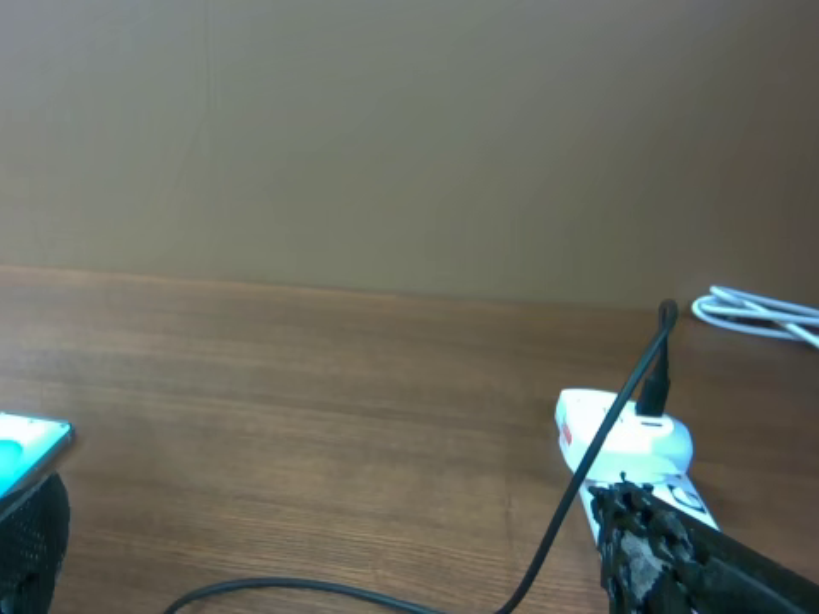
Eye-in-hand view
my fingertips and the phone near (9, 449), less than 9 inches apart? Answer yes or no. no
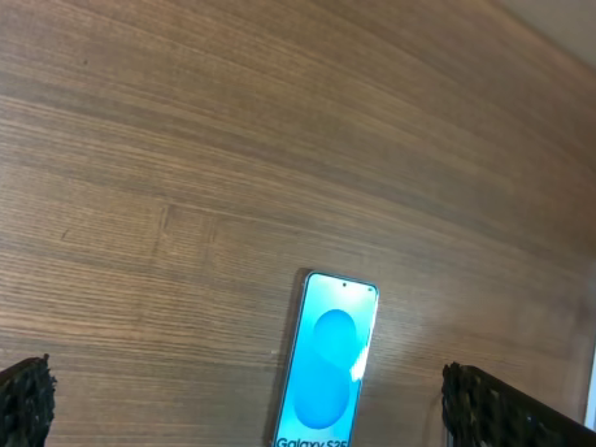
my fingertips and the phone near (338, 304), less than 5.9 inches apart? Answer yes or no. no
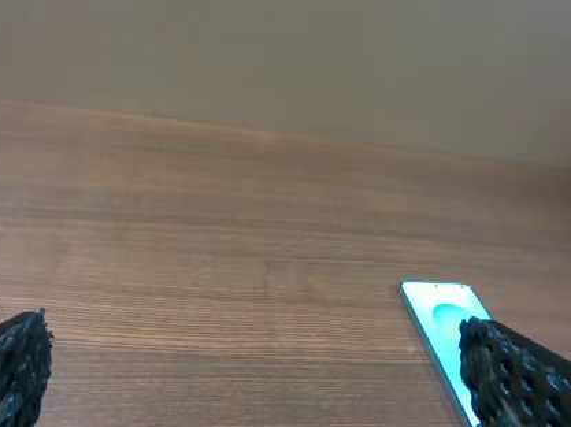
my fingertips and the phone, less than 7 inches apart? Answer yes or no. no
